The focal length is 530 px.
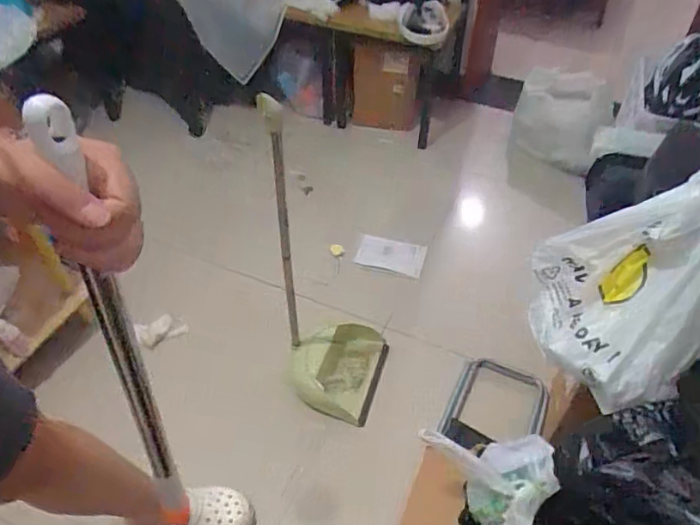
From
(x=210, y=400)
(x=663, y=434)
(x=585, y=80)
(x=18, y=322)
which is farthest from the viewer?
(x=585, y=80)

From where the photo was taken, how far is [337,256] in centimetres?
174.2

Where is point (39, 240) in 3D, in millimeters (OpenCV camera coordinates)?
(-785, -56, 1421)

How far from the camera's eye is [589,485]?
0.498 metres

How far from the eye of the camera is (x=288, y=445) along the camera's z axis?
1400 millimetres

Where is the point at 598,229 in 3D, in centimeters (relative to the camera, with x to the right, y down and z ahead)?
(31.5, -4.1, 65.7)

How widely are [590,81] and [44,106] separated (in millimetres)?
1913

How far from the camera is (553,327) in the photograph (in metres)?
0.725

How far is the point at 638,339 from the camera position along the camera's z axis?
0.605 metres

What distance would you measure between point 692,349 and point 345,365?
0.958 m

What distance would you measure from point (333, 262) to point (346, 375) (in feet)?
1.459

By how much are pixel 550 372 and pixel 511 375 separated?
0.356ft

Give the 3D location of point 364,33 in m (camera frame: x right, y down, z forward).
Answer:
(0.059, -0.832, 1.953)

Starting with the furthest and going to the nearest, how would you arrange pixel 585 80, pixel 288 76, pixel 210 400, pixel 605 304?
pixel 288 76
pixel 585 80
pixel 210 400
pixel 605 304

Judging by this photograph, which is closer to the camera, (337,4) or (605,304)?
(605,304)

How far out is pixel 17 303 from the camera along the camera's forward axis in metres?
1.388

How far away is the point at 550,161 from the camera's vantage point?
208.9cm

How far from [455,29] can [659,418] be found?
1.510 metres

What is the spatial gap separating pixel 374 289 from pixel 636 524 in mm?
1260

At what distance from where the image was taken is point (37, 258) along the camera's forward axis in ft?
4.702

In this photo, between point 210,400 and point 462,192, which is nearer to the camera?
point 210,400

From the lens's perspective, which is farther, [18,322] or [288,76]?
[288,76]

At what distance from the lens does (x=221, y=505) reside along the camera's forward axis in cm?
115.0
